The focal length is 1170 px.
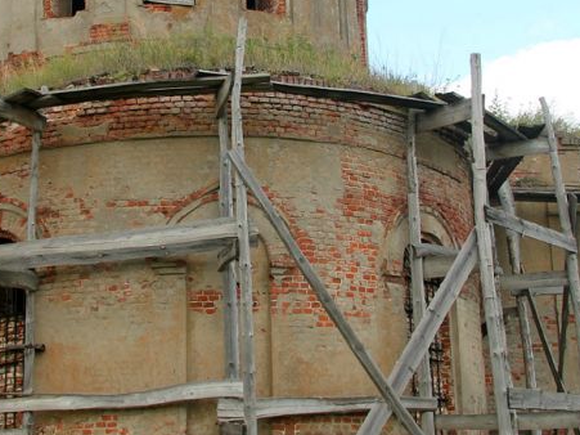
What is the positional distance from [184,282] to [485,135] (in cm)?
430

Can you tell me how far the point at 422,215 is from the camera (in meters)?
13.4

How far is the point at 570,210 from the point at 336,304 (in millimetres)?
6667

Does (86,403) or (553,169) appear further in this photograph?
(553,169)

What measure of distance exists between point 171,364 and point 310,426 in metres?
1.49

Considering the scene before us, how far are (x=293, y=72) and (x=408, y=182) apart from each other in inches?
71.1

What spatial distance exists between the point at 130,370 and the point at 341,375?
213cm

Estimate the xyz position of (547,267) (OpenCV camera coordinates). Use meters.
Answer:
(3.62, 0.69, 17.17)

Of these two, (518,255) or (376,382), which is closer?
(376,382)

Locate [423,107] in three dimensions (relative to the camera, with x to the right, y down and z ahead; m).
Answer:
(1.45, -1.21, 13.06)

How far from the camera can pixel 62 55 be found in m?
13.7

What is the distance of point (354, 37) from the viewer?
1585cm

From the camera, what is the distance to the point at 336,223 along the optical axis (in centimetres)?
1243

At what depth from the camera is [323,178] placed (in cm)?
1251

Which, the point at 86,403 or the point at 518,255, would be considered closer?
the point at 86,403

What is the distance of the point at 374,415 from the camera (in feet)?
36.6

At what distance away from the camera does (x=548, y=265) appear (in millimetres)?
17159

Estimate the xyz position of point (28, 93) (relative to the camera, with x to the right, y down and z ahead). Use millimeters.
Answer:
(-2676, -1276, 11765)

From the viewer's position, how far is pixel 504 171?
1472cm

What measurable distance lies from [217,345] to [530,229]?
3.90 m

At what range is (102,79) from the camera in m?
12.4
